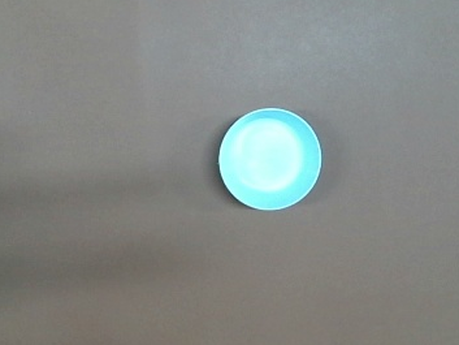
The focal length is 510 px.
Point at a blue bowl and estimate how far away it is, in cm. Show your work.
Pixel: (271, 150)
Edge pixels: (269, 108), (269, 210)
Span in the image = 210 - 108 = 102 px
True span ~ 12.5 cm
Distance = focal length * true span / span in the image = 510 * 12.5 / 102 = 62.5 cm
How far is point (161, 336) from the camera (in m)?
0.682
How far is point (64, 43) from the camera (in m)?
0.619
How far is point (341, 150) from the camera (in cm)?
63.7
